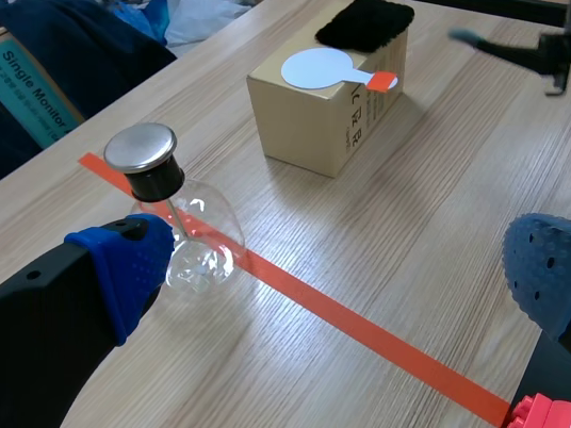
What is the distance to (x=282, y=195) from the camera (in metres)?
0.449

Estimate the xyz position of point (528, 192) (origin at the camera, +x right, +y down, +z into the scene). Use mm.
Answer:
(242, -22, 402)

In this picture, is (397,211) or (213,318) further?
(397,211)

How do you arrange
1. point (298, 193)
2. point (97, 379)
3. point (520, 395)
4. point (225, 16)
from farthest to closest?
point (225, 16) → point (298, 193) → point (97, 379) → point (520, 395)

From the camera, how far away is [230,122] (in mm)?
541

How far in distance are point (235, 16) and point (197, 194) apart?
2.027 metres

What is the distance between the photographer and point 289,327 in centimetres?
35.3

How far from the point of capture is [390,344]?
1.084ft

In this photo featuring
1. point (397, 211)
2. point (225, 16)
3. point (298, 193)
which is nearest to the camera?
point (397, 211)

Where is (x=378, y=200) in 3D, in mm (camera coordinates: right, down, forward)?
(95, -14, 424)

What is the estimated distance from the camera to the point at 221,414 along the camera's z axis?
1.044 feet

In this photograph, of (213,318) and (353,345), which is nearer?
(353,345)

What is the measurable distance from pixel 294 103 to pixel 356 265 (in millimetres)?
164

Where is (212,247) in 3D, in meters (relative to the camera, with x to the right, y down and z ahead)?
(-0.060, 0.028, 0.353)

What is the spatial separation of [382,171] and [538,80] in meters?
0.251

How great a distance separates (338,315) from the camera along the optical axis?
1.159ft

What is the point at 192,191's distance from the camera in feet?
1.100

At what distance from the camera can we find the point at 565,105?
1.547ft

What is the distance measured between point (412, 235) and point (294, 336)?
14.6 cm

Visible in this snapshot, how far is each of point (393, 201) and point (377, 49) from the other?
154mm

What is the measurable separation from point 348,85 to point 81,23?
0.464m

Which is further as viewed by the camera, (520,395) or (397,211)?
(397,211)

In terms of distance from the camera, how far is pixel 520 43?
560 millimetres
